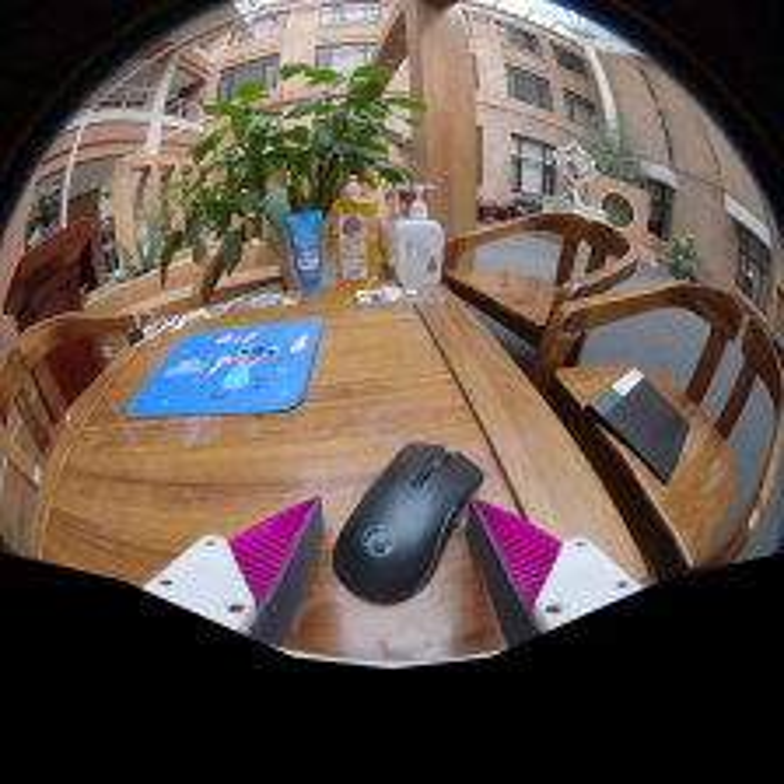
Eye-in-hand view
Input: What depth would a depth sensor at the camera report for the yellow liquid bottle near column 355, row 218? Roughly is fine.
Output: Roughly 18 inches from the viewpoint.
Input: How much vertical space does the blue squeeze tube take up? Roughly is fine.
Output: It stands 6 inches high.
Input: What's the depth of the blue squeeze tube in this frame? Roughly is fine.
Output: Approximately 18 inches.
